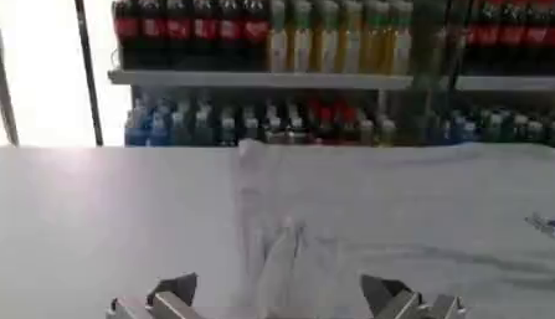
So how far is the surface at (6, 31) from the surface at (268, 132), in m?
1.28
How far does the camera sit from the surface at (456, 153), in m?
0.49
how far past the surface at (160, 168) is the surface at (412, 52), depth-wise
Give it in m.
0.81
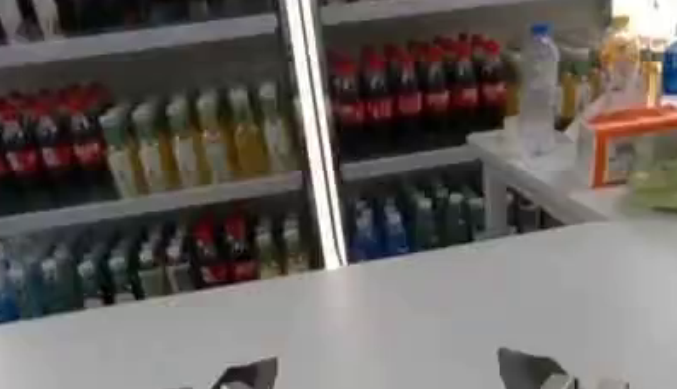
So how far is the surface at (565, 190) from the surface at (212, 246), in m?
0.88
How far does the camera sit from the surface at (565, 190), in m?
0.82
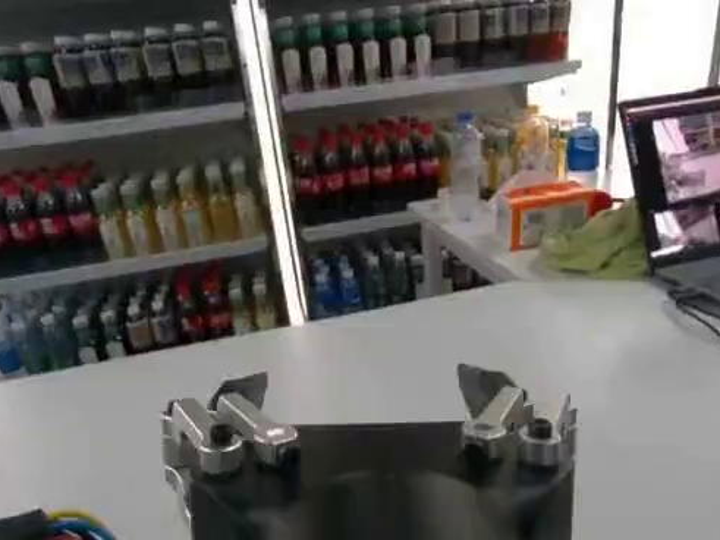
So how far is the surface at (575, 286) from the surface at (462, 253), in m?
0.35
How far does the camera sit from the surface at (713, 261), in m?
0.67
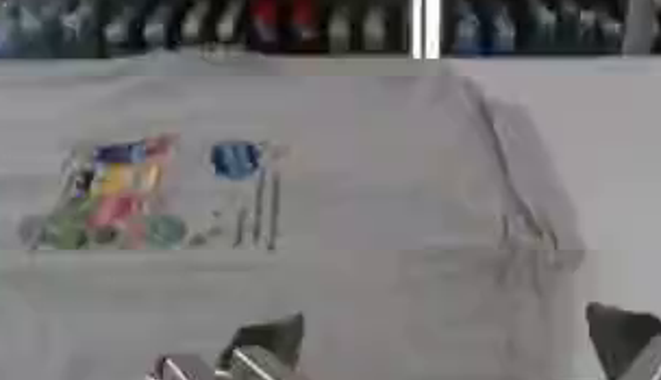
So how far is the surface at (281, 24) from the surface at (122, 250), in m?
1.07
How far does the camera sit from the surface at (66, 109), in m?
0.60
